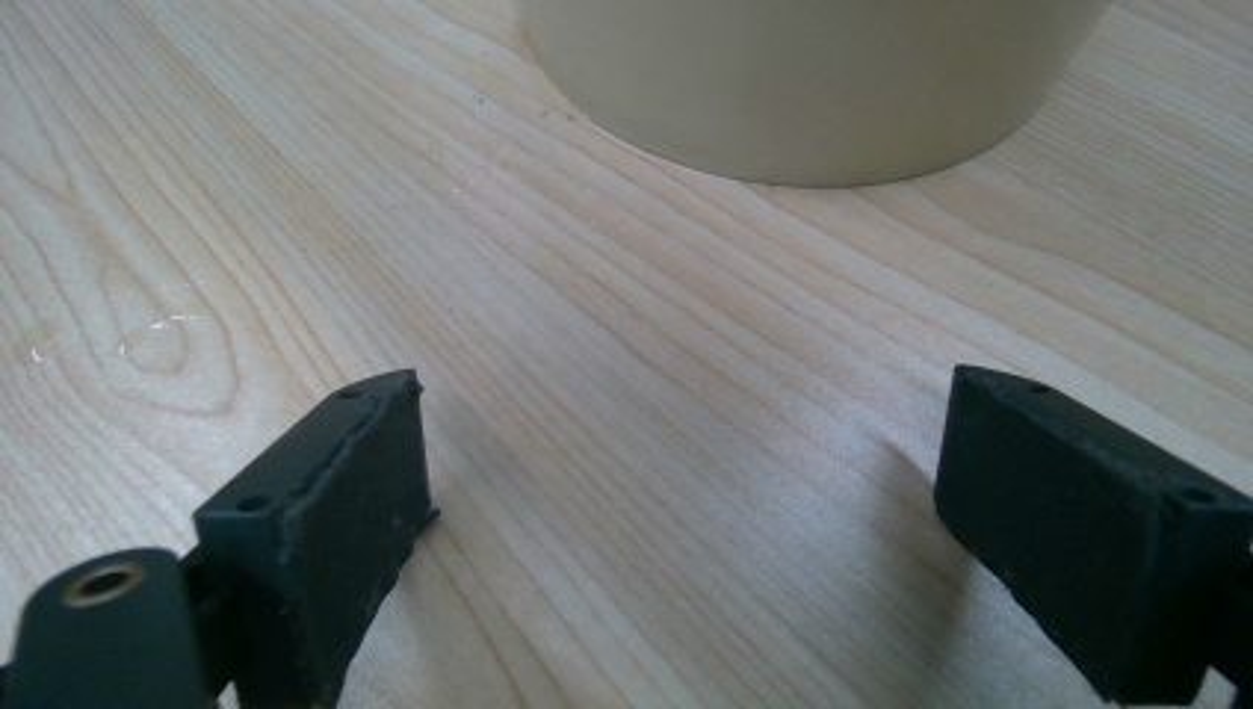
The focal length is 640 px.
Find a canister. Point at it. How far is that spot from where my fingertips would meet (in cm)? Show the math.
Where the fingertips would meet: at (676, 391), depth ≈ 11.2 cm
Canister: at (814, 81), depth ≈ 11.3 cm
Forward = object depth − fingertip depth = 11.3 − 11.2 = 0.1 cm
Right of the fingertips ≈ 2.5 cm
Down from the fingertips ≈ -5.5 cm
Total distance = √(forward² + right² + down²) = √(0.1² + 2.5² + (-5.5)²) = 6.0 cm
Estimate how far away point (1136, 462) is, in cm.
6.2
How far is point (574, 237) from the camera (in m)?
0.13
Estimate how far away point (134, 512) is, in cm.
10.1
